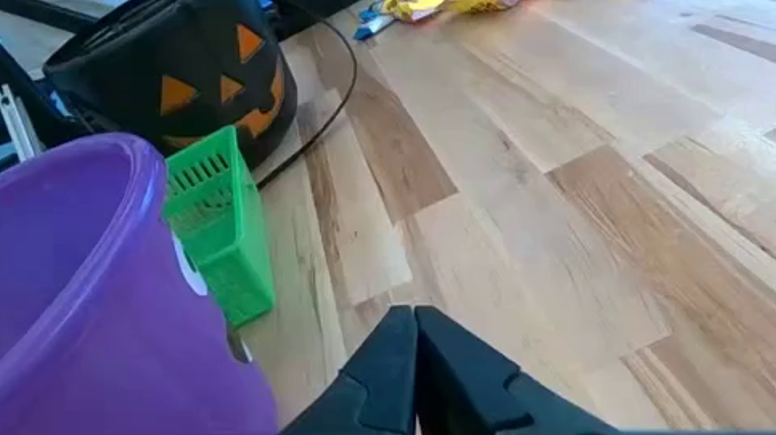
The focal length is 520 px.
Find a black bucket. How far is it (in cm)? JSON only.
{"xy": [174, 71], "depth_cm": 35.7}
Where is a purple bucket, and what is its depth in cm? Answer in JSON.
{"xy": [37, 326], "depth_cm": 11.4}
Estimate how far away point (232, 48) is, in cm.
37.4
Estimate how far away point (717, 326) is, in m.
0.191
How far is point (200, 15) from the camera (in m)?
0.349
